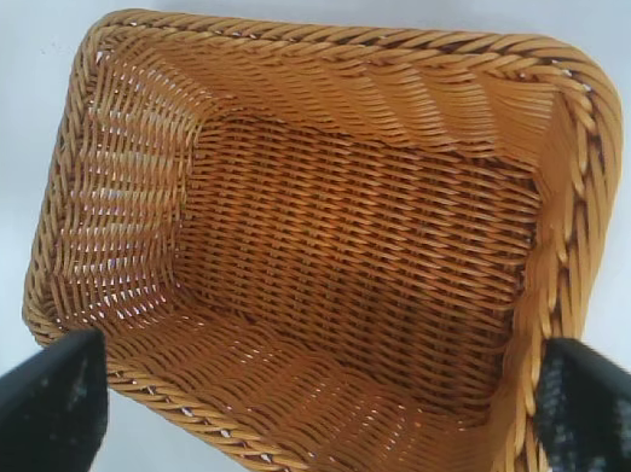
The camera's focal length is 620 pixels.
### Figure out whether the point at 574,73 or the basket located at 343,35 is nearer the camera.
Pretty sure it's the point at 574,73.

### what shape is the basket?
rectangular with rounded corners

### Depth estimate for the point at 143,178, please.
0.380 metres or so.

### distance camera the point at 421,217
Approximately 0.309 metres.

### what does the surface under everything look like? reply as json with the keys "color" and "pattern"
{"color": "white", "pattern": "plain"}

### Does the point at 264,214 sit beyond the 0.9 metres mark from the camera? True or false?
false

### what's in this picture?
an empty brown woven basket seen from above on a plain white surface, with blurry dark gripper fingers at the lower left and right edges.

